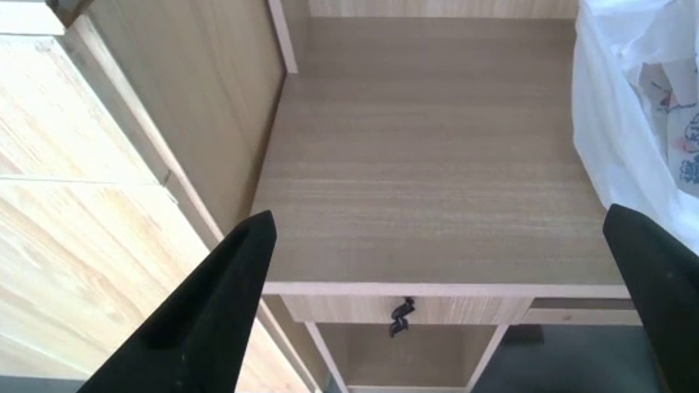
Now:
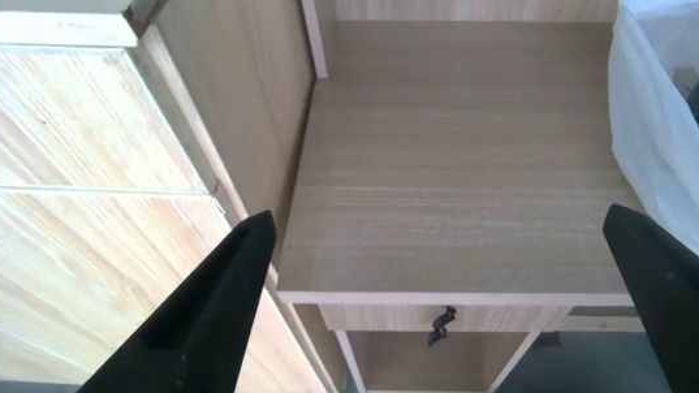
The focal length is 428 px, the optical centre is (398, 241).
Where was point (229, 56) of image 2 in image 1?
[180, 48]
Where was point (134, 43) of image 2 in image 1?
[62, 31]
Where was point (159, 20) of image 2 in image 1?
[91, 10]
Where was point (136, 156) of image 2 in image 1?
[82, 146]
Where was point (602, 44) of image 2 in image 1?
[572, 41]
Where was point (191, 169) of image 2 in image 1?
[139, 159]
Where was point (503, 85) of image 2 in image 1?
[471, 80]
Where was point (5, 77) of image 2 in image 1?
out of view
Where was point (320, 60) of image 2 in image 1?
[290, 55]
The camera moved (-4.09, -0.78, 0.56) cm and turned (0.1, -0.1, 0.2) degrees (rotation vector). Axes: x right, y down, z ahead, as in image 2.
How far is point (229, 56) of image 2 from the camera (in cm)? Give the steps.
In image 1: (180, 48)
Lens distortion: small
Without the rotation = (180, 48) rotated by (-0.1, 0.1, -0.2) degrees = (180, 50)
Parallax in x = 180 - 229 = -49 px
Pixels from centre = 180 - 398 = -218 px
Depth = (focal length * move right - pixels from centre * move ahead) / parallax = (428 * (-4.09) - (-218) * 0.56) / (-49) = (-1750.52 - (-122.08)) / (-49) = -1628.44 / (-49) = 33.2 cm
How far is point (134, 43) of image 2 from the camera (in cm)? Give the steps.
In image 1: (62, 31)
Lens distortion: small
Without the rotation = (62, 31) rotated by (-0.1, 0.1, -0.2) degrees = (63, 33)
Parallax in x = 63 - 134 = -71 px
Pixels from centre = 63 - 398 = -335 px
Depth = (focal length * move right - pixels from centre * move ahead) / parallax = (428 * (-4.09) - (-335) * 0.56) / (-71) = (-1750.52 - (-187.6)) / (-71) = -1562.92 / (-71) = 22.0 cm
